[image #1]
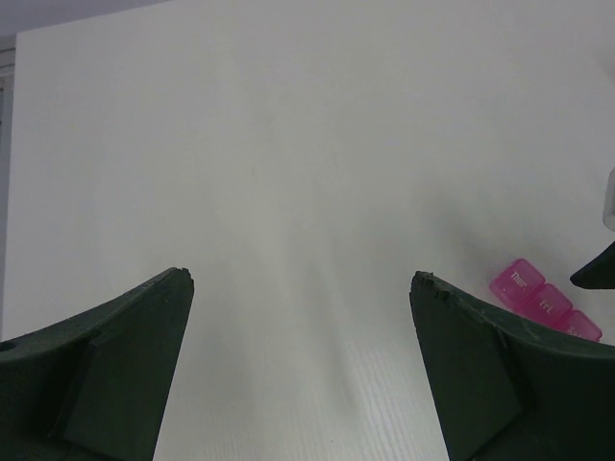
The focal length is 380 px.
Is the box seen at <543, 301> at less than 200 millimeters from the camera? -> no
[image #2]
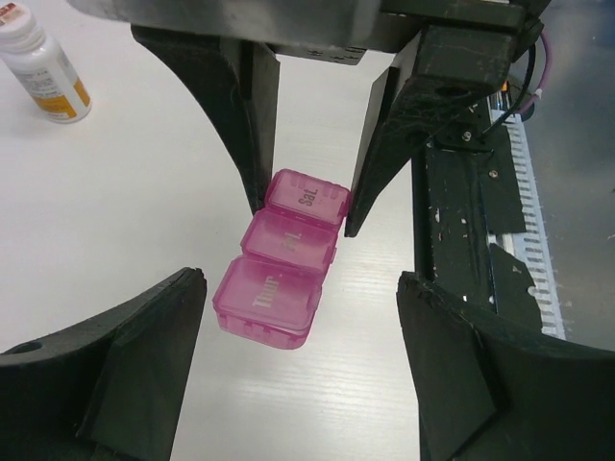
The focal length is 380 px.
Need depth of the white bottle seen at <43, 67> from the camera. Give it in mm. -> The distance from the camera to the white bottle seen at <43, 67> is 345 millimeters.
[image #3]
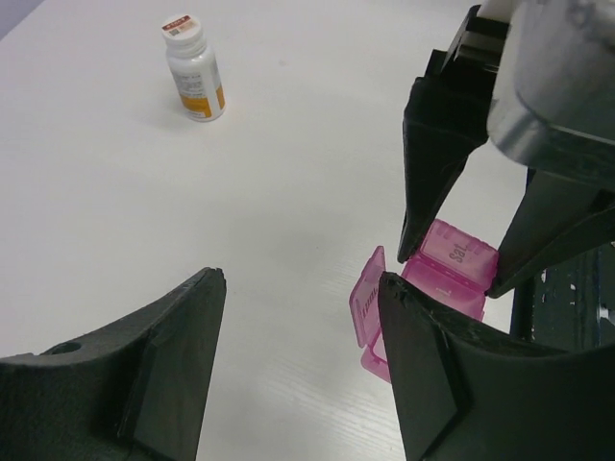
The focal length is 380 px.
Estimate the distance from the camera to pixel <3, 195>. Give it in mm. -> Along the camera's viewing axis, pixel <3, 195> is 398 millimeters out.
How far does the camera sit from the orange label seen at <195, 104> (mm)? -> In camera coordinates, the orange label seen at <195, 104> has a depth of 426 millimeters.
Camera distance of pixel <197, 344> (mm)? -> From the look of it, pixel <197, 344> is 113 millimeters from the camera.
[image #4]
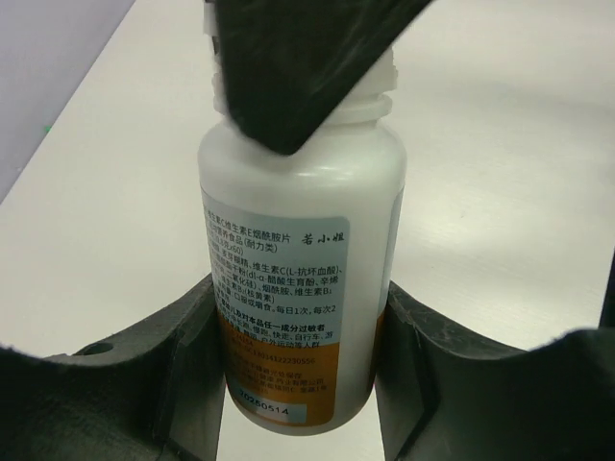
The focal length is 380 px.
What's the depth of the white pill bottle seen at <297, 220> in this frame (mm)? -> The camera sees the white pill bottle seen at <297, 220> at a depth of 73 millimeters.
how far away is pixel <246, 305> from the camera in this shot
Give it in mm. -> Pixel <246, 305> lies at roughly 87 millimeters from the camera.
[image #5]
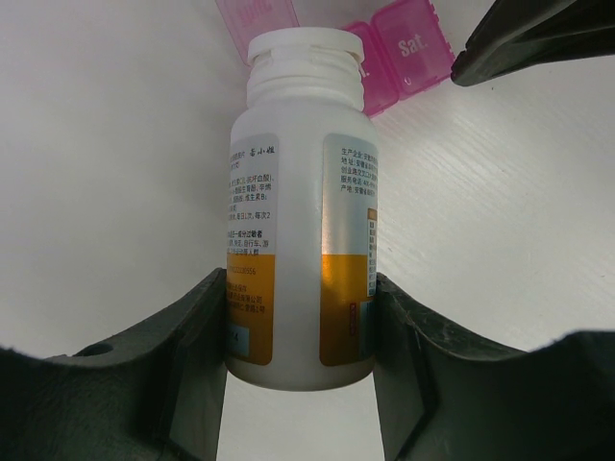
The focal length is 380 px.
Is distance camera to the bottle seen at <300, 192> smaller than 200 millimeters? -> yes
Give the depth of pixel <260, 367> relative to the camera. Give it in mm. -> The distance from the camera to pixel <260, 367> comes out to 107 millimeters.
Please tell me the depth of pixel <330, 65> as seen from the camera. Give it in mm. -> The estimated depth of pixel <330, 65> from the camera is 113 millimeters.
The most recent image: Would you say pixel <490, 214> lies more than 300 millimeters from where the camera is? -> no
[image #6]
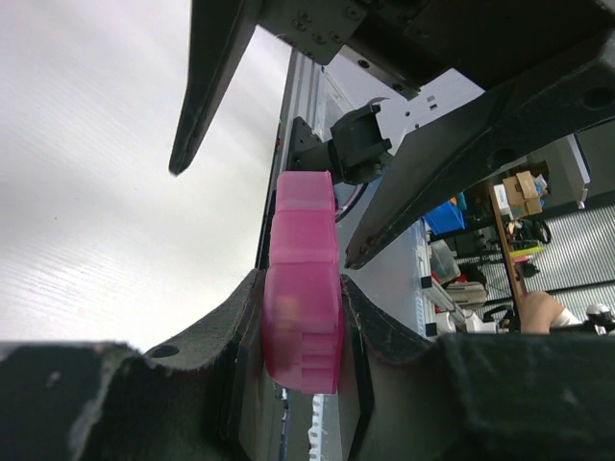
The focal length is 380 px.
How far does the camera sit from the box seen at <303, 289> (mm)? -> The range from the camera to the box seen at <303, 289> is 112 millimeters.
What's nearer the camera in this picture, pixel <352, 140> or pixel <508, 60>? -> Between pixel <352, 140> and pixel <508, 60>, the lens is nearest to pixel <508, 60>.
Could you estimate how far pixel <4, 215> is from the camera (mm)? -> In camera coordinates, pixel <4, 215> has a depth of 239 millimeters.
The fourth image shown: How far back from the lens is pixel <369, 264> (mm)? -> Along the camera's viewing axis, pixel <369, 264> is 84 millimeters out.
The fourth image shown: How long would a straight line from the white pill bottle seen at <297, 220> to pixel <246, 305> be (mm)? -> Going straight from the white pill bottle seen at <297, 220> to pixel <246, 305> covers 27 millimeters.
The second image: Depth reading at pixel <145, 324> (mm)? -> Seen from the camera, pixel <145, 324> lies at a depth of 93 millimeters.
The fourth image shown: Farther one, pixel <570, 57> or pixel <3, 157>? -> Depth comparison of pixel <570, 57> and pixel <3, 157>: the farther is pixel <3, 157>.
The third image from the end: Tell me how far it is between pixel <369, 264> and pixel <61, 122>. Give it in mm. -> As the crow flies, pixel <369, 264> to pixel <61, 122> is 598 millimeters.
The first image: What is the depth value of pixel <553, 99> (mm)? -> Seen from the camera, pixel <553, 99> lies at a depth of 417 millimeters.
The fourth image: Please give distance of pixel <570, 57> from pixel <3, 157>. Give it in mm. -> Measured point to point, pixel <570, 57> and pixel <3, 157> are 722 millimeters apart.
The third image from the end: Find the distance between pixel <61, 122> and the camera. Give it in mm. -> The estimated depth of pixel <61, 122> from the camera is 529 millimeters.
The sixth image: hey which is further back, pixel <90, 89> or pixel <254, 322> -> Of pixel <90, 89> and pixel <254, 322>, the one with the larger depth is pixel <90, 89>.
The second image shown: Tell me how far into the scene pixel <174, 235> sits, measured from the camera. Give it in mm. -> The depth of pixel <174, 235> is 364 millimeters.
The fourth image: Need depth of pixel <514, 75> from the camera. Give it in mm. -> From the lens, pixel <514, 75> is about 434 millimeters away.
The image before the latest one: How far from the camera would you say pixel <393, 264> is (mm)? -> The distance between the lens and pixel <393, 264> is 198 millimeters.
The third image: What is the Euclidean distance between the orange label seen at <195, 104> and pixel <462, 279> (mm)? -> Measured point to point, the orange label seen at <195, 104> and pixel <462, 279> are 361 millimeters apart.
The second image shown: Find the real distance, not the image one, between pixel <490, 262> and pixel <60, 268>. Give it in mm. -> Measured in 3D, the distance from pixel <490, 262> to pixel <60, 268> is 412 millimeters.
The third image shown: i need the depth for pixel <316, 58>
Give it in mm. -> Relative to the camera, pixel <316, 58> sits at a depth of 506 millimeters.
